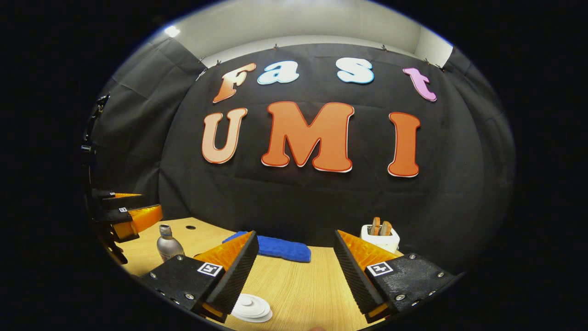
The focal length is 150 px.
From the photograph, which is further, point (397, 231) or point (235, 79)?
point (235, 79)

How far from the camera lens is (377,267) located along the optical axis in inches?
2.45

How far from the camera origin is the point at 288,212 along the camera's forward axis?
0.57 m

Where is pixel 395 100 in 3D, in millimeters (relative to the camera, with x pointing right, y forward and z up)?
(419, 445, 328)

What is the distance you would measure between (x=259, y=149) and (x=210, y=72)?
3.017 feet

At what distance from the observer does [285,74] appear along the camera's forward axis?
59.7 cm

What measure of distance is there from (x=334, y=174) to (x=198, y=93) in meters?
1.06

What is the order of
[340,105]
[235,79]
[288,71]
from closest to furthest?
[340,105] → [288,71] → [235,79]

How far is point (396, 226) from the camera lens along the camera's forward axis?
0.45 meters

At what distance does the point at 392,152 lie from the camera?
44.7cm

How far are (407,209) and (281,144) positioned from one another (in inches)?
23.01

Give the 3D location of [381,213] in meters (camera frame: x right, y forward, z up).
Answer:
(0.328, 0.468, -0.190)

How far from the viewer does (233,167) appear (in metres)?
0.61

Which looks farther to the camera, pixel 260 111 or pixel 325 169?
pixel 260 111

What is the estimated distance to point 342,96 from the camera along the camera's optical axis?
1.671 feet

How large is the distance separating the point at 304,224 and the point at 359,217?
8.67 inches

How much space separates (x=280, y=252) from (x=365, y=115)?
662mm

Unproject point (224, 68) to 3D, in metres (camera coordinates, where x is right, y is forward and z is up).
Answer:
(-0.512, 0.720, 0.819)

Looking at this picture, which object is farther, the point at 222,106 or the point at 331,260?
the point at 222,106

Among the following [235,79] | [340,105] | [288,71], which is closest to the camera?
[340,105]

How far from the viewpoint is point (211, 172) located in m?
0.64

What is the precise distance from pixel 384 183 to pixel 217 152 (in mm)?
739

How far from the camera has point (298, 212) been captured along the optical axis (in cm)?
55.7
